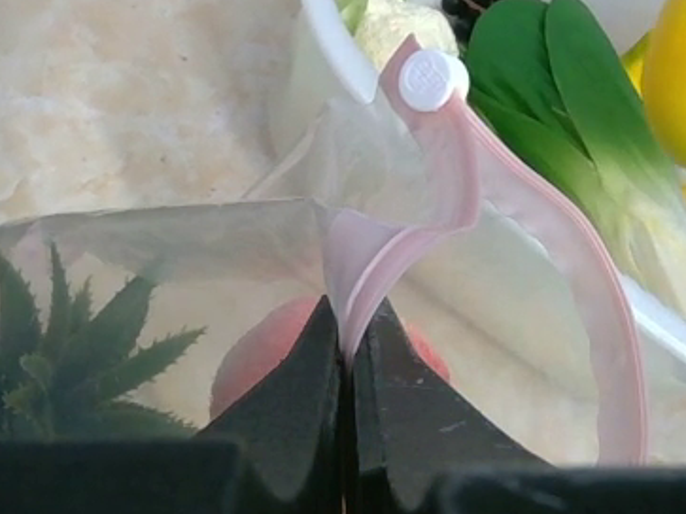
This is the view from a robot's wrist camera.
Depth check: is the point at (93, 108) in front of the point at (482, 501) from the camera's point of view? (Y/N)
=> N
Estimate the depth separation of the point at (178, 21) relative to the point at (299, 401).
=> 15.3 inches
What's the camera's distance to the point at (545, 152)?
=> 17.3 inches
